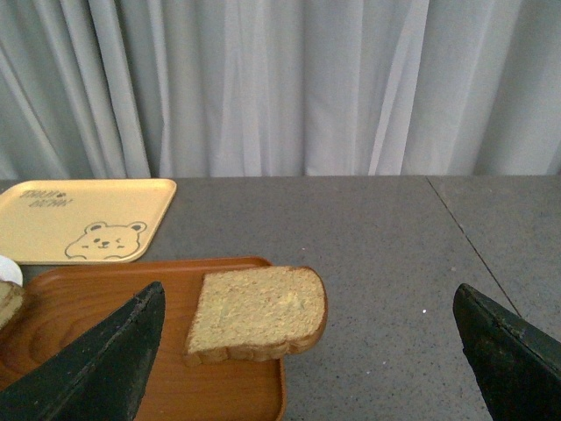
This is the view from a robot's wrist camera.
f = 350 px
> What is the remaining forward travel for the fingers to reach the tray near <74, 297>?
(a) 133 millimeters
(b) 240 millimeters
b
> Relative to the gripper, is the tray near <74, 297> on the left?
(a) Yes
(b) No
a
